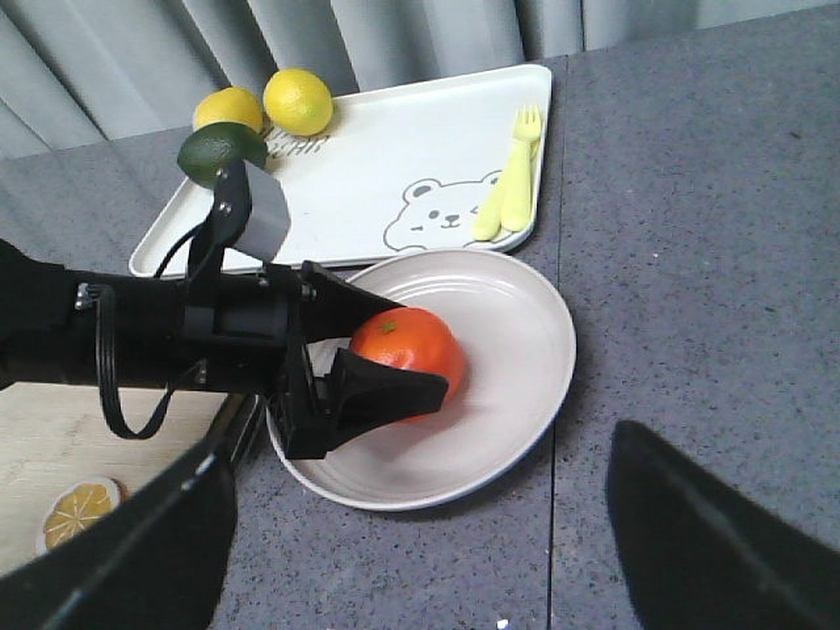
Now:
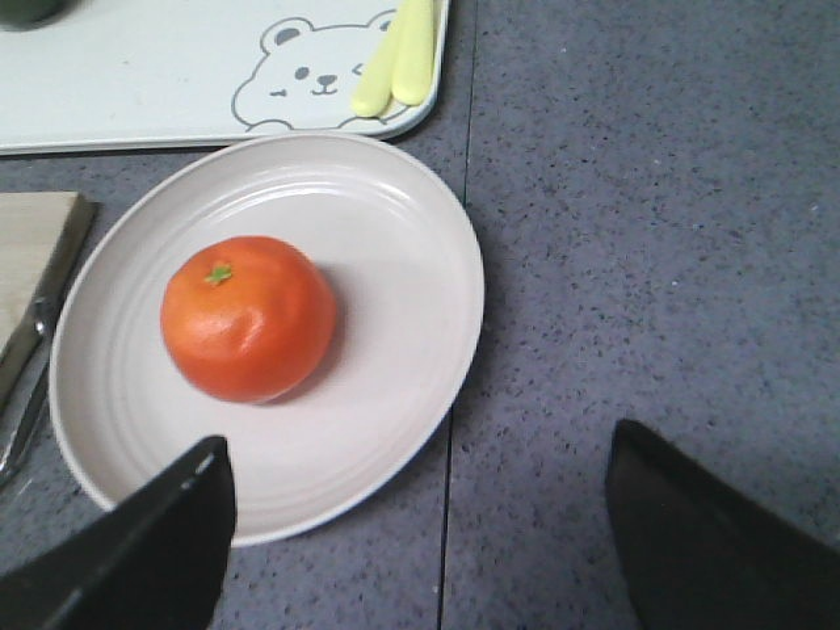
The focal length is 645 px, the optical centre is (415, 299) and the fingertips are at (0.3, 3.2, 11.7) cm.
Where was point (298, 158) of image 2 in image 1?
[437, 266]
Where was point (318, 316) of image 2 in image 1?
[452, 363]
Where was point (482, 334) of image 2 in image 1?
[575, 381]
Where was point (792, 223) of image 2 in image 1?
[814, 301]
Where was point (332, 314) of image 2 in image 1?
[462, 364]
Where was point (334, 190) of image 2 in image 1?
[462, 288]
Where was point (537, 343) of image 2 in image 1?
[618, 387]
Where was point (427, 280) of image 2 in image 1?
[532, 345]
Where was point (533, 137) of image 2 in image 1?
[609, 249]
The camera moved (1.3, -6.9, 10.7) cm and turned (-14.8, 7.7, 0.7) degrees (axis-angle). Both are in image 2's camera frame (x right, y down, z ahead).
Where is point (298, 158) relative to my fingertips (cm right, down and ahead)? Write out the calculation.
Match in image 1: (437, 266)
Lens distortion: small
With the camera's turn undone = (437, 266) rotated by (14.8, -7.7, -0.7) degrees = (347, 92)
Disparity in y = 92 - 158 = -66 px
Pixels from centre = 92 - 299 = -207 px
Depth = (focal length × move down - pixels from centre × move ahead) / disparity = (645 × (-6.9) - (-207) × 10.7) / (-66) = (-4450.5 - (-2214.9)) / (-66) = -2235.6 / (-66) = 33.9 cm
Right of the camera = (x - centre x) × depth / focal length = (298 - 415) × 33.9 / 645 = -6.1 cm
Down from the camera = (y - centre y) × depth / focal length = (158 - 299) × 33.9 / 645 = -7.4 cm
From the fingertips = (right, down, depth) - fingertips = (-6.1, -7.4, 33.9) - (0.3, 3.2, 11.7) = (-6.4, -10.6, 22.2) cm
If I closed now, would that point be between the fingertips? no
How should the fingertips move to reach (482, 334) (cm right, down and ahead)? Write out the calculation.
Match in image 1: (575, 381)
Lens distortion: small
With the camera's turn undone = (575, 381) rotated by (14.8, -7.7, -0.7) degrees = (485, 212)
Disparity in y = 212 - 334 = -122 px
Pixels from centre = 212 - 299 = -87 px
Depth = (focal length × move down - pixels from centre × move ahead) / disparity = (645 × (-6.9) - (-87) × 10.7) / (-122) = (-4450.5 - (-930.9)) / (-122) = -3519.6 / (-122) = 28.8 cm
Right of the camera = (x - centre x) × depth / focal length = (482 - 415) × 28.8 / 645 = 3.0 cm
Down from the camera = (y - centre y) × depth / focal length = (334 - 299) × 28.8 / 645 = 1.6 cm
From the fingertips = (right, down, depth) - fingertips = (3.0, 1.6, 28.8) - (0.3, 3.2, 11.7) = (2.7, -1.6, 17.1) cm
If I closed now, would that point be between the fingertips? no
